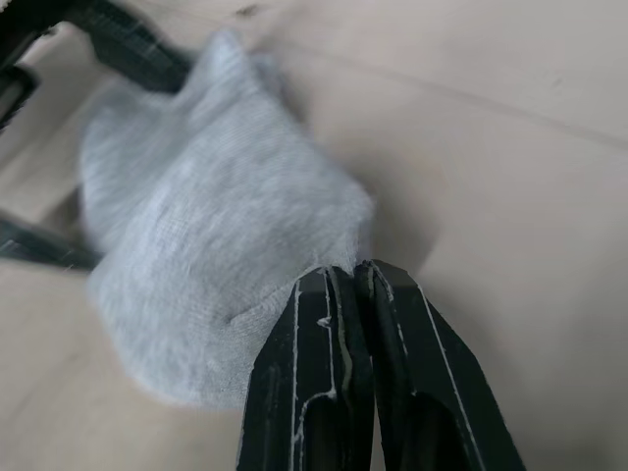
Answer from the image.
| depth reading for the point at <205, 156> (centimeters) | 12.8 |
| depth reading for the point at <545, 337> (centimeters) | 9.2 |
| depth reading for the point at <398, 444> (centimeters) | 6.2 |
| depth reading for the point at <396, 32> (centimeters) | 15.9 |
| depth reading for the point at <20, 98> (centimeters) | 14.0 |
